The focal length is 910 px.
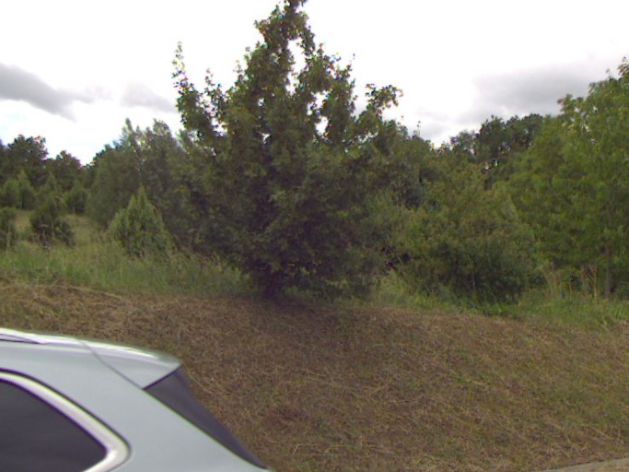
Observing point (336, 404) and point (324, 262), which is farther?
point (324, 262)

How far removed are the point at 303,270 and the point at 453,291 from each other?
3.77m

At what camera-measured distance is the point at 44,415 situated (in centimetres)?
308

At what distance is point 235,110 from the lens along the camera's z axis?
8.70 metres

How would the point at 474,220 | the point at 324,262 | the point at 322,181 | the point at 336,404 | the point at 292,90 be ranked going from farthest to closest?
the point at 474,220 > the point at 324,262 > the point at 292,90 > the point at 322,181 > the point at 336,404

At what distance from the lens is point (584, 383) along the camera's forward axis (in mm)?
10513

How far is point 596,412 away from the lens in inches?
390

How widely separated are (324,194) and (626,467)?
144 inches

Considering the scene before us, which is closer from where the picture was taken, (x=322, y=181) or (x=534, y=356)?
(x=322, y=181)

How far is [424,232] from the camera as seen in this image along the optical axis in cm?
1230

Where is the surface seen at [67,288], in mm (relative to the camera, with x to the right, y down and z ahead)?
(-2312, 467, 8398)

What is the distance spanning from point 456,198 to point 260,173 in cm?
441

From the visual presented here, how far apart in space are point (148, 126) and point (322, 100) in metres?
66.5

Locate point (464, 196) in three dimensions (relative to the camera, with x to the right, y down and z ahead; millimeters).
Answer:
(2238, -548, 13736)

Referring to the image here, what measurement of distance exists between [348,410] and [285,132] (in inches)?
268

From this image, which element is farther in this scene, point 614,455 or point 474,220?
point 474,220

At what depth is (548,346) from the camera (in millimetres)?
11161

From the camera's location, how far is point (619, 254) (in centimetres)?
1615

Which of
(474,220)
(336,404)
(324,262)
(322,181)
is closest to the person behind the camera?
(336,404)

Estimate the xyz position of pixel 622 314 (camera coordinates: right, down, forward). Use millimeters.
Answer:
(4515, 1126, 13438)

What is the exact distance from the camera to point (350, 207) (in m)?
9.88

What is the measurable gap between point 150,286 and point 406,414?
653 centimetres

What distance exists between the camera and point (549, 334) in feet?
37.8
